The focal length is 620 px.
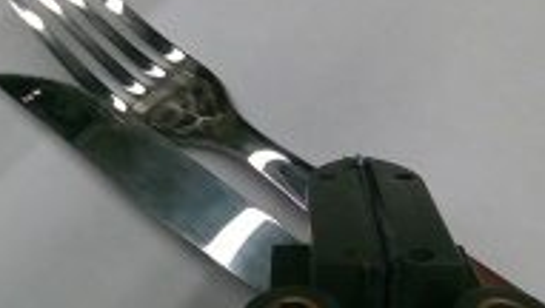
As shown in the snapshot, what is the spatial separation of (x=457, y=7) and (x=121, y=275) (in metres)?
0.110

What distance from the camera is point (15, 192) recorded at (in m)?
0.142

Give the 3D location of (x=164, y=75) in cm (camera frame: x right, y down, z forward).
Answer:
(-2.6, -1.9, 15.4)

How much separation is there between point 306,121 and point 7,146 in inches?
2.77

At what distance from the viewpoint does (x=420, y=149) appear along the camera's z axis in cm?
14.4

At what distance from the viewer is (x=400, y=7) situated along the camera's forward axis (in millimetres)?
166

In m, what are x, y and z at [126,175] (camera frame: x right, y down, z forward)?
(-0.032, 0.005, 0.139)

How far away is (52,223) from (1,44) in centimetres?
5.4

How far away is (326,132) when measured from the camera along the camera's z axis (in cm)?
14.7

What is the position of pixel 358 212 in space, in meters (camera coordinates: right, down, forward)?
(0.012, 0.008, 0.087)

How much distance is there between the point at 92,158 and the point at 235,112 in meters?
0.034

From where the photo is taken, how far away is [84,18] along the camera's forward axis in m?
0.164

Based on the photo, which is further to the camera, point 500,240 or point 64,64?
point 64,64

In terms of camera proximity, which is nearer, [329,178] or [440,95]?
[329,178]

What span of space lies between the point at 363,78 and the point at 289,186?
36 mm

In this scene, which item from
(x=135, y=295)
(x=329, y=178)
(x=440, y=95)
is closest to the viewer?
(x=329, y=178)

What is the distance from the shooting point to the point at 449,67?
156 millimetres

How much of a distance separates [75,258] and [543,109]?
11.4cm

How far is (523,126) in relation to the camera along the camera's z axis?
0.147 m

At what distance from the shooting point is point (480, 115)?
0.487ft

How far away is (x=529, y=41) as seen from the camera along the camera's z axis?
159mm

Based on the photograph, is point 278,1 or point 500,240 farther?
point 278,1

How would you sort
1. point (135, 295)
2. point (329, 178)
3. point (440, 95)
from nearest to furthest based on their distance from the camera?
point (329, 178)
point (135, 295)
point (440, 95)
